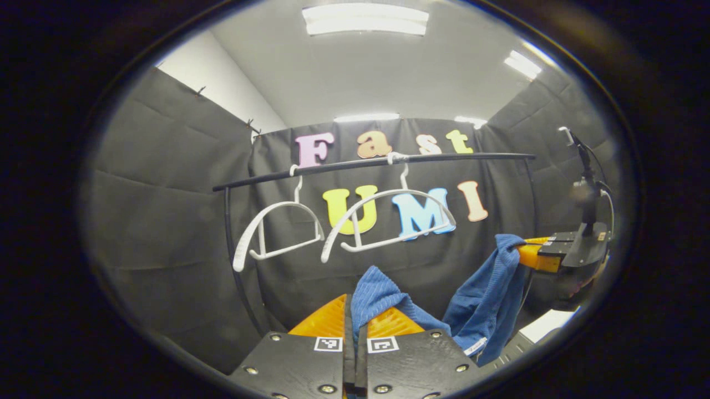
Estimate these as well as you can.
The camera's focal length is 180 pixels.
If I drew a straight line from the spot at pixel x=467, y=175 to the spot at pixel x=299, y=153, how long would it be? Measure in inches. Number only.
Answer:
44.2
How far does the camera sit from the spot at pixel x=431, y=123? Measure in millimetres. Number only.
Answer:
1044
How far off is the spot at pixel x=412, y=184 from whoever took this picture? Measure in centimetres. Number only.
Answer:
90.7
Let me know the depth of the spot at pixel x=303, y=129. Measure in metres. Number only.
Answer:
1.227
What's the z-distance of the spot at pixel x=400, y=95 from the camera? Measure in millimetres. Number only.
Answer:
2069
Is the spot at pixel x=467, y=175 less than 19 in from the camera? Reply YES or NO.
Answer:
NO
